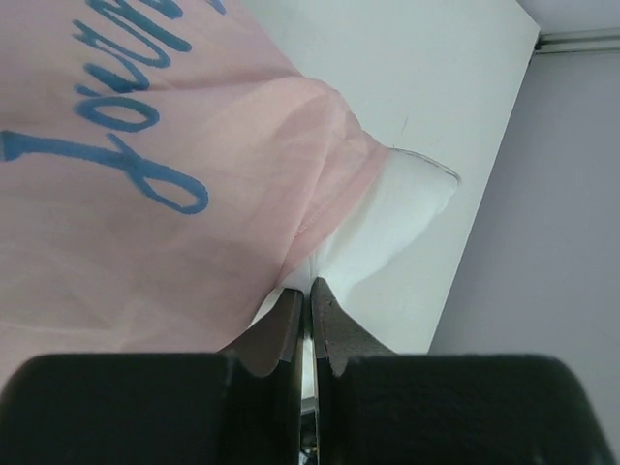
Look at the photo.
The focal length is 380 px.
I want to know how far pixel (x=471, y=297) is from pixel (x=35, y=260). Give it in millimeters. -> Best guess: 800mm.
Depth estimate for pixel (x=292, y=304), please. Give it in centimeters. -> The depth is 10.9cm.
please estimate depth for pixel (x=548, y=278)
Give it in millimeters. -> Looks like 722mm.
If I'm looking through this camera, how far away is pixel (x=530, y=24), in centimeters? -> About 67.7cm.
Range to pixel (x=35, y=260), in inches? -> Its depth is about 11.0in.
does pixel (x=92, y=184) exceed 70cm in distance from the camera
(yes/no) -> no
